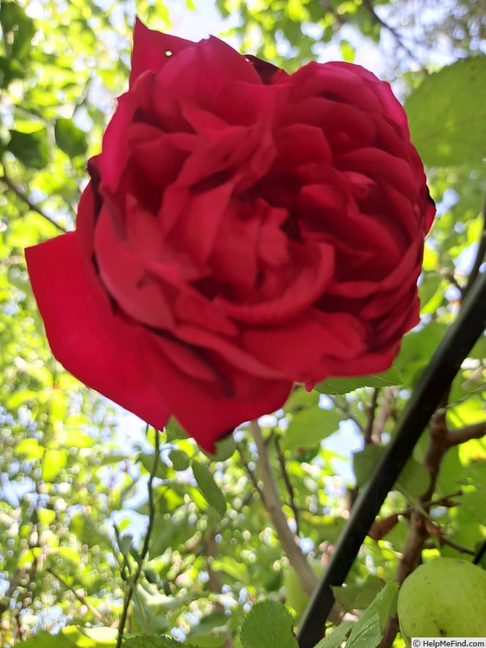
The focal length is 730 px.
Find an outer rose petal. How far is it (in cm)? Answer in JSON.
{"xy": [90, 329], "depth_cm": 16.7}
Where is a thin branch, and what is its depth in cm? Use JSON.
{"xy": [281, 517], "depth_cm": 36.7}
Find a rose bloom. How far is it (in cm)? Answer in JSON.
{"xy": [236, 238], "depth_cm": 16.5}
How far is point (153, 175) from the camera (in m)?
0.167
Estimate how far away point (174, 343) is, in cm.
15.7
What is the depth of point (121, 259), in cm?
15.2
